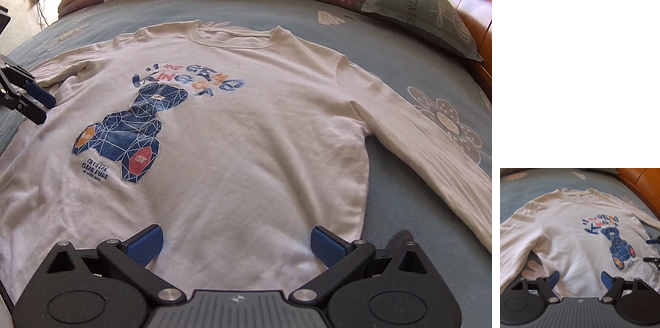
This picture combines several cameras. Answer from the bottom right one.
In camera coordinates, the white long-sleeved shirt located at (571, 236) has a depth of 0.207 meters.
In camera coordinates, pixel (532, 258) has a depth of 0.165 meters.
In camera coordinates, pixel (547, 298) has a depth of 0.061 meters.
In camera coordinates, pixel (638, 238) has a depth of 0.294 meters.
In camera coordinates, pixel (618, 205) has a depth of 0.360 meters.
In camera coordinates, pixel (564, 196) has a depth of 0.276 meters.
